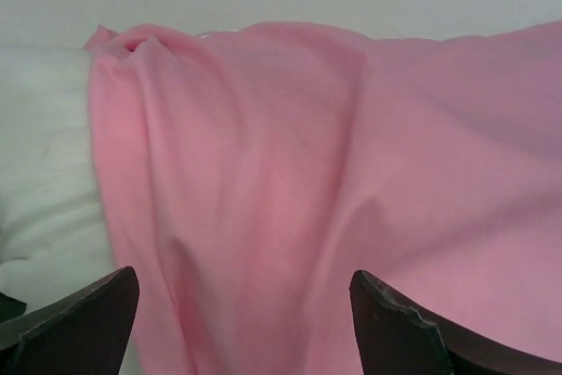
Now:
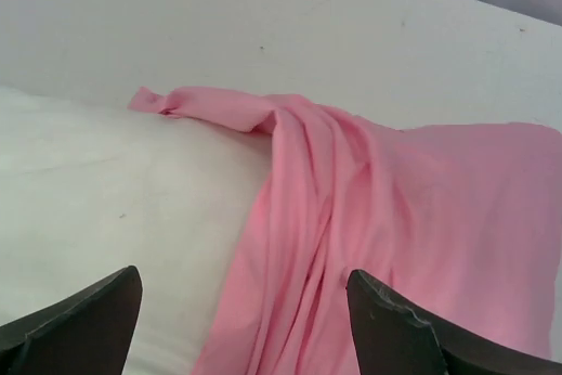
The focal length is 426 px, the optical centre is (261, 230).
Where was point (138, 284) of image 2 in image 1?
on the gripper
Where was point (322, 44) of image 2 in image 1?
out of view
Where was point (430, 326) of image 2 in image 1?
on the gripper
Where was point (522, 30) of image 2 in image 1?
out of view
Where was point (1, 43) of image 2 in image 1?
out of view
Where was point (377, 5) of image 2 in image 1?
out of view
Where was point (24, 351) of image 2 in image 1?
on the gripper
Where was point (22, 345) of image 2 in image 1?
on the gripper
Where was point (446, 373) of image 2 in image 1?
on the gripper
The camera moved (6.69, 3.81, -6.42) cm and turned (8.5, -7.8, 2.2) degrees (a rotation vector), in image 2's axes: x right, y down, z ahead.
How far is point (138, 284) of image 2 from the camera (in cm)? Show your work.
Same point in image 1: it moves with the camera, so can't triangulate
Depth ≈ 14.8 cm
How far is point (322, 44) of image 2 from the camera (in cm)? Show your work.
Same point in image 1: out of view, so can't triangulate
Depth ≈ 51.9 cm
